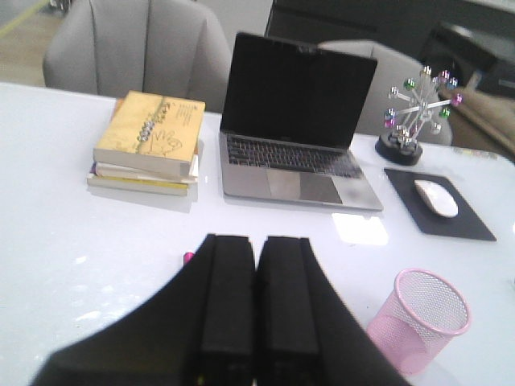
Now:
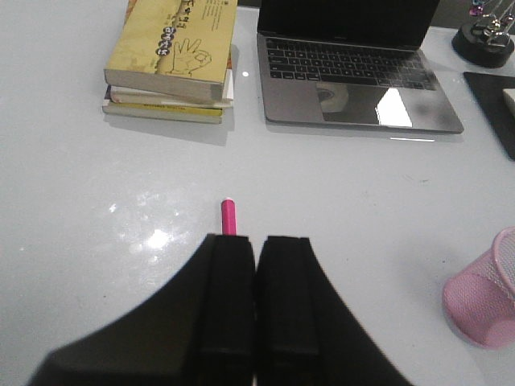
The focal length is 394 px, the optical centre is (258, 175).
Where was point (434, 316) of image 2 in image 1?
hidden
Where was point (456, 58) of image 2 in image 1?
[378, 157]
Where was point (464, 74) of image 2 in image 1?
[385, 169]
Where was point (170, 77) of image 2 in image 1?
[148, 156]
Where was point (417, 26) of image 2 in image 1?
[345, 132]
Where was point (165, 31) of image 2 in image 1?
[145, 124]
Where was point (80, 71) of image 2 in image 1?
[69, 152]
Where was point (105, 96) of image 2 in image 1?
[90, 171]
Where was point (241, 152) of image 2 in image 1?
[202, 218]
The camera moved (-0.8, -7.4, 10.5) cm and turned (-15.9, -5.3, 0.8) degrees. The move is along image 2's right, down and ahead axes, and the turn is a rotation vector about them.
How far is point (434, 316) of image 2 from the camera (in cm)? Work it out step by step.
Same point in image 1: hidden, so can't triangulate
Depth ≈ 41.5 cm
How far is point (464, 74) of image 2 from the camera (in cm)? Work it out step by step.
Same point in image 1: (385, 169)
Lens distortion: small
Corrected for the turn = (385, 169) rotated by (15.9, 5.3, -0.8) degrees = (433, 52)
Shift in x = 433 - 464 = -31 px
Pixels from centre = 433 - 258 = 175 px
Depth = (focal length · move right - pixels from centre · move ahead) / shift = (394 · (-0.8) - 175 · 10.5) / (-31) = (-315.2 - 1837.5) / (-31) = -2152.7 / (-31) = 69.4 cm
